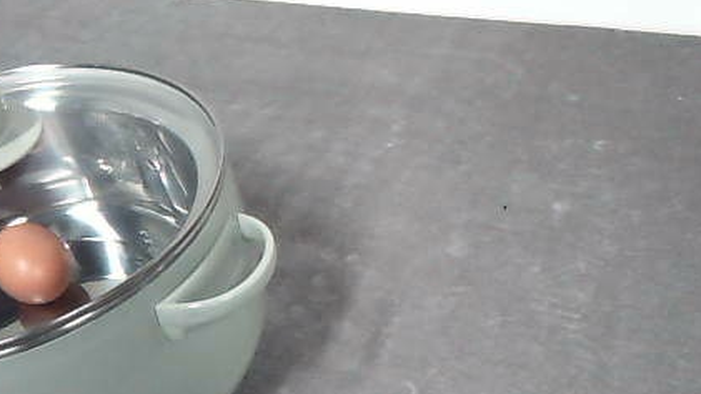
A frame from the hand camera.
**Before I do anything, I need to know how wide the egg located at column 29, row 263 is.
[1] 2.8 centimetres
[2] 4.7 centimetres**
2

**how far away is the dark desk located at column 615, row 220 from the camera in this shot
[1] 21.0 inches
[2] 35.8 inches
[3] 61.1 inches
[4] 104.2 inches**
1

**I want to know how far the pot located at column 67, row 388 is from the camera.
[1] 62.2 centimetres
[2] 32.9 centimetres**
2

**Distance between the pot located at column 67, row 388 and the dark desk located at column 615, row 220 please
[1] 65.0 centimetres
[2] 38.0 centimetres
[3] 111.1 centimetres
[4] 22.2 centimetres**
2

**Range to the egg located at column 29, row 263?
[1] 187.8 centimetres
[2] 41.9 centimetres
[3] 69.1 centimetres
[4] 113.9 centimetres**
2

